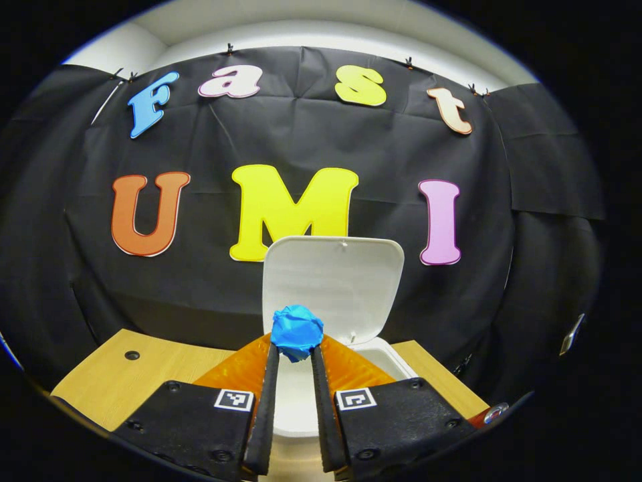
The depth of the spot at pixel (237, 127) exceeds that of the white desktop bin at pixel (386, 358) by 227 mm.
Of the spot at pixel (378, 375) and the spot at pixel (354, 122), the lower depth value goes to the spot at pixel (378, 375).
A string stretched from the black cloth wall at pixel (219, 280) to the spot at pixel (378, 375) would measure 560 mm.
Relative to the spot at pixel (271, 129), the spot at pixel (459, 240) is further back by 104 mm.
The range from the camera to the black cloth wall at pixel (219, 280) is 541 mm.
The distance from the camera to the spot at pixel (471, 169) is 611 mm.
